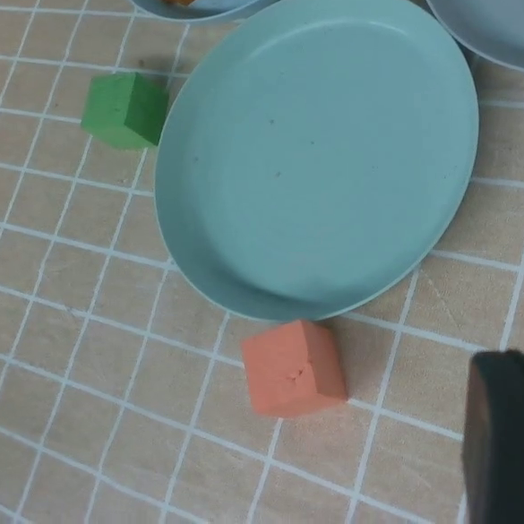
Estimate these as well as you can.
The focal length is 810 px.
1. Does moving the green cube located at column 127, row 101 rightward, as the camera sees it, eat into the gap between it and the orange-red block located at column 295, row 377?
1) no
2) yes
2)
2. After rotating the image 360 degrees, is the orange-red block located at column 295, row 377 on the right or left of the green cube located at column 127, row 101?
1) left
2) right
2)
3. Treated as a south-up map, would the green cube located at column 127, row 101 lie to the south of the orange-red block located at column 295, row 377?
1) yes
2) no
1)
